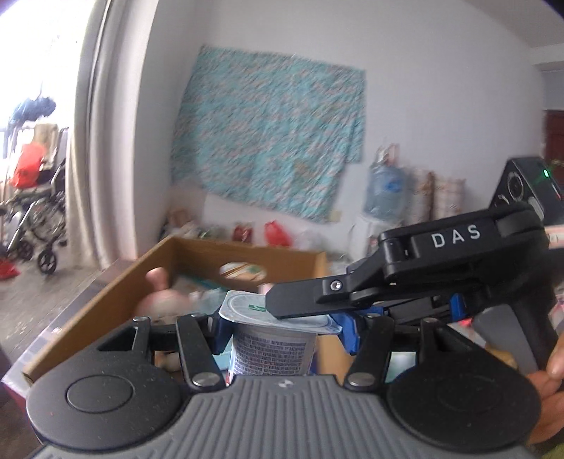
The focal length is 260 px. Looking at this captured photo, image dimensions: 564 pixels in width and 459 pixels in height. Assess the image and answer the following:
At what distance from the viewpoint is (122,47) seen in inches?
42.44

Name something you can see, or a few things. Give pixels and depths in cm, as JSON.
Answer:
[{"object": "cardboard box", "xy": [106, 300], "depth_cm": 22.4}]

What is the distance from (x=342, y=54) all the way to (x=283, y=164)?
0.967 m

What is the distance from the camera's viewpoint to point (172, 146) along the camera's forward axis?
1.798 m

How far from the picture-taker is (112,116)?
1.228 meters

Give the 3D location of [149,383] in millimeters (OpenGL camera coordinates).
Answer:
(-34, -36, -53)

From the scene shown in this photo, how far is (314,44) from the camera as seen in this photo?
156.0 centimetres

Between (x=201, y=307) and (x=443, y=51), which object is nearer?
(x=201, y=307)

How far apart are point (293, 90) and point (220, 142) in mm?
642

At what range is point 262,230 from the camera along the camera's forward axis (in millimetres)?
2012

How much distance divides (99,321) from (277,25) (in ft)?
7.145

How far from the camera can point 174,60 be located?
1.460 meters

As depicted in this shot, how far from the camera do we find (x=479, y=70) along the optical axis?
4.724 feet

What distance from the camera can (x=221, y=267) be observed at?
16.36 inches

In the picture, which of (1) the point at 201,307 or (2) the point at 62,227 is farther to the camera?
(2) the point at 62,227

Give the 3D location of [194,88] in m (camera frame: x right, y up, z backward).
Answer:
(-0.699, 1.170, -1.709)

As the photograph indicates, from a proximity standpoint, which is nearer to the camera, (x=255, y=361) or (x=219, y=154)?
(x=255, y=361)

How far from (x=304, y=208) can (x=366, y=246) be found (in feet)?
1.701
